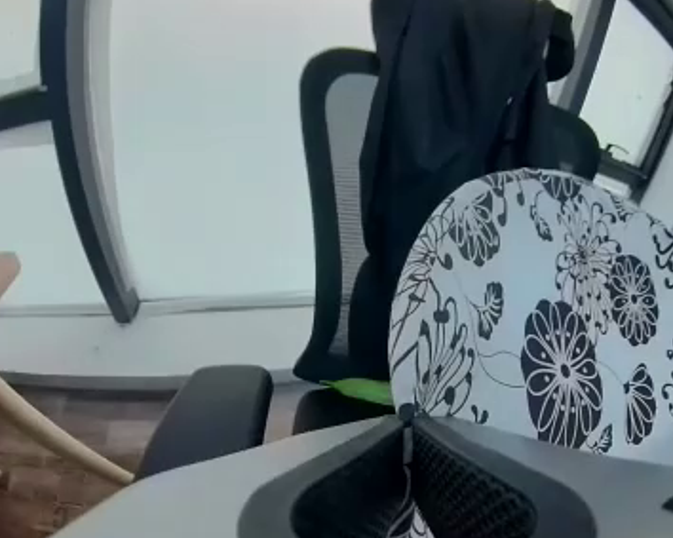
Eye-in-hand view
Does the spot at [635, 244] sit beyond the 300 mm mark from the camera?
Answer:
No
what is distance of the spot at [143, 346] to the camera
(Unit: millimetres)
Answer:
Close to 975 mm.
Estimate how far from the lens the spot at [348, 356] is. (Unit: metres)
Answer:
It's about 0.484 m away.
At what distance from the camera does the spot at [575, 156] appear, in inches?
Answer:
The depth is 15.1 in.
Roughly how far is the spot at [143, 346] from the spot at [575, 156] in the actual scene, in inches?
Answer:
They're about 53.6 in apart.
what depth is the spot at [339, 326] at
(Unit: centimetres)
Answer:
Approximately 45.4 cm.
